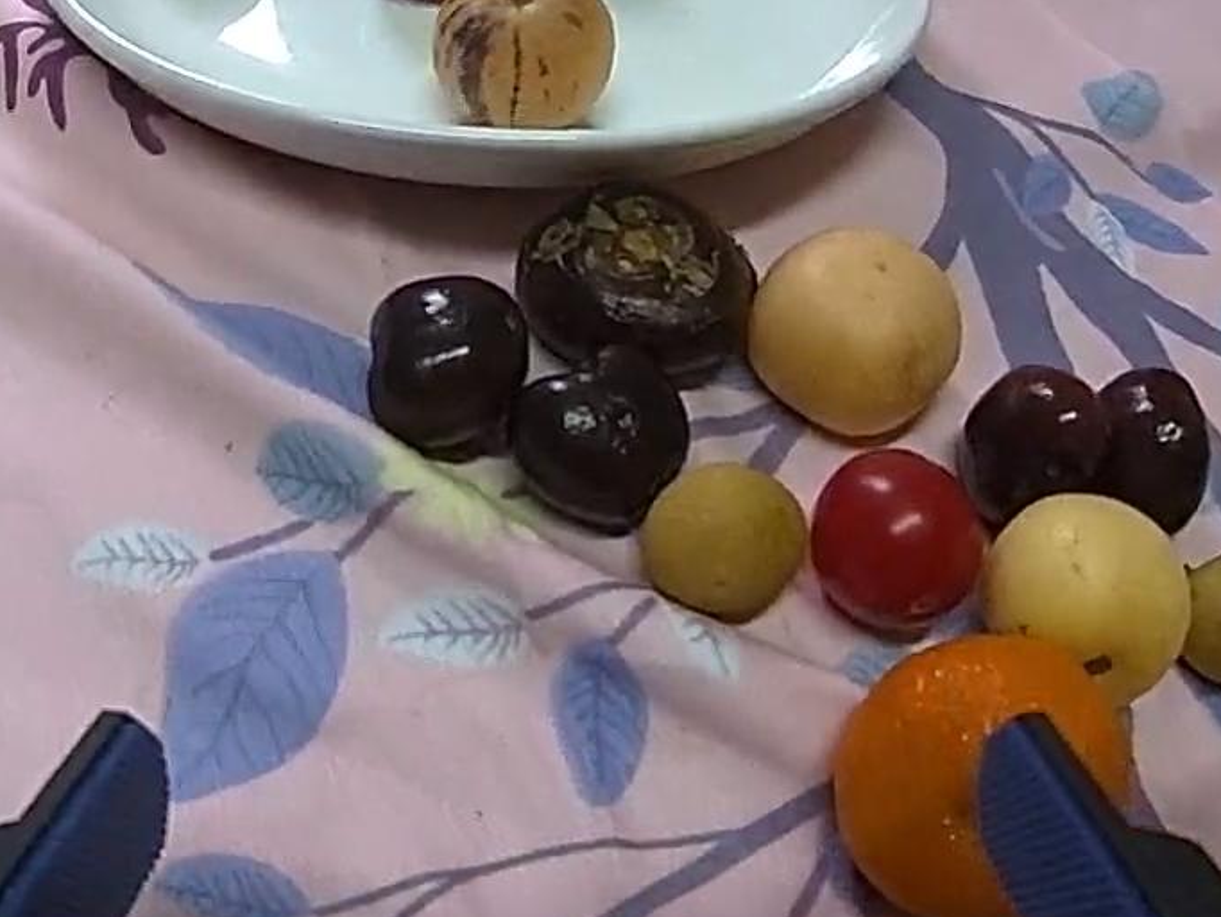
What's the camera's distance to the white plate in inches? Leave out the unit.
12.2
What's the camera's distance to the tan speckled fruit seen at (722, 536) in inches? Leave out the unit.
7.0
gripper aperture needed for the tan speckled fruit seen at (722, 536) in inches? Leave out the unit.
1.0
